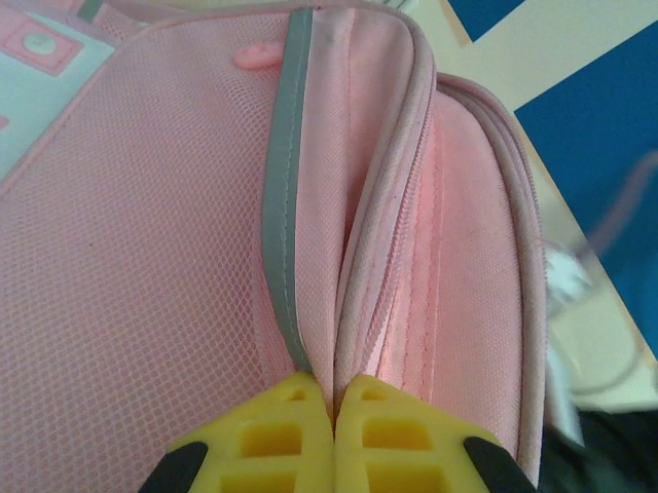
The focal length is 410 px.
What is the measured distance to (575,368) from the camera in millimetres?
634

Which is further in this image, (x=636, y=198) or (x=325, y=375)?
(x=636, y=198)

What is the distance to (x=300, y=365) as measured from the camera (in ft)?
0.298

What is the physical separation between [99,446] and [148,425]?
0.014 meters

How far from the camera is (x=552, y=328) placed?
634 mm

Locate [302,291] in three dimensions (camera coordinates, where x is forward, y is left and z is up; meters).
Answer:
(0.096, 0.006, -0.011)

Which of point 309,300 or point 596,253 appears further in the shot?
point 596,253

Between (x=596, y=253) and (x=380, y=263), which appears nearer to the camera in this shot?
(x=380, y=263)

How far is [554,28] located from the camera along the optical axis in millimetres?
502

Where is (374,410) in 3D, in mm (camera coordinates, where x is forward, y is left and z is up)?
(73, -8, -30)

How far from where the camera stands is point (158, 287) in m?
0.132

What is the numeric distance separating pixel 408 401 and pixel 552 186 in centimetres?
58.4

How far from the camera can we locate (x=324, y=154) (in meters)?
0.115

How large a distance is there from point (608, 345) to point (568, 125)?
329 millimetres

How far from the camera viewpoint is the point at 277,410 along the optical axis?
0.074 meters

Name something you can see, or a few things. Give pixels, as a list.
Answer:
- backpack (154, 257)

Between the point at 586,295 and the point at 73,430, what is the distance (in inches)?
25.72

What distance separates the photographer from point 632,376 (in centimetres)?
58.8
